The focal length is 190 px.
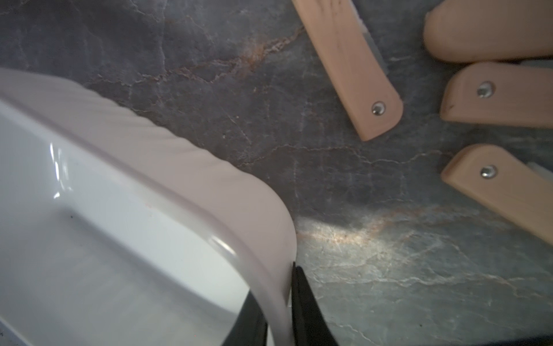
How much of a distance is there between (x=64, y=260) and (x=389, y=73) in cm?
26.4

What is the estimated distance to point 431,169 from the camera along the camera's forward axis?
0.304ft

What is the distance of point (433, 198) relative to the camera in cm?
9.5

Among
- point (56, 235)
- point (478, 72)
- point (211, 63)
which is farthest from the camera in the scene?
point (56, 235)

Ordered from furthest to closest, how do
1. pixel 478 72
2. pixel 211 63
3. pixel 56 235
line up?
pixel 56 235 → pixel 211 63 → pixel 478 72

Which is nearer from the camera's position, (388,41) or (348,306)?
(388,41)

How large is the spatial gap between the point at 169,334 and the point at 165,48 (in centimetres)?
18.6

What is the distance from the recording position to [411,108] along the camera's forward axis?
0.09 metres

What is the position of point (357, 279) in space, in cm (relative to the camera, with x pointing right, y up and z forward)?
(4.9, -6.2, 11.8)

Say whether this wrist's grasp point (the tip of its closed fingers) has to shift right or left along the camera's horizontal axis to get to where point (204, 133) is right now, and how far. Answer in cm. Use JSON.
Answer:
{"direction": "left", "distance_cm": 4.7}

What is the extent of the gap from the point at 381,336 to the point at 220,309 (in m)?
0.12

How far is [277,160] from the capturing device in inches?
4.50

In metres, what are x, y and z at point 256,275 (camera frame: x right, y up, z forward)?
(-0.007, -0.031, 0.062)

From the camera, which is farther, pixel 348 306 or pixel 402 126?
pixel 348 306

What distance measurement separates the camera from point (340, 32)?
85 millimetres

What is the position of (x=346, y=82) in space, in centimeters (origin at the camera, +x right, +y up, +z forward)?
(3.2, 3.7, 8.9)

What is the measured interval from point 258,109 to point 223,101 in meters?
0.02

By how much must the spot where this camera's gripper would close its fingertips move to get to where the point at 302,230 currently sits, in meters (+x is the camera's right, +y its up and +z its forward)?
(0.015, 0.015, 0.025)

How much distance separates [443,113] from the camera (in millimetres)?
84

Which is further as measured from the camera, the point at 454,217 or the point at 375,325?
the point at 375,325

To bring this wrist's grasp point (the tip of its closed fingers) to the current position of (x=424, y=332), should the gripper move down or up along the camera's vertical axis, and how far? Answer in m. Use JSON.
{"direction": "down", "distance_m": 0.039}

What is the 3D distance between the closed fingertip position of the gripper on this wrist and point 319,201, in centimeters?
4.5

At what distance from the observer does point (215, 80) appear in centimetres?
11.4

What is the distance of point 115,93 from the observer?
0.453 feet

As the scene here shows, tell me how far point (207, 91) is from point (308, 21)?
66 mm

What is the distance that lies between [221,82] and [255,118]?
2.9 centimetres

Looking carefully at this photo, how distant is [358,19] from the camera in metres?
0.08
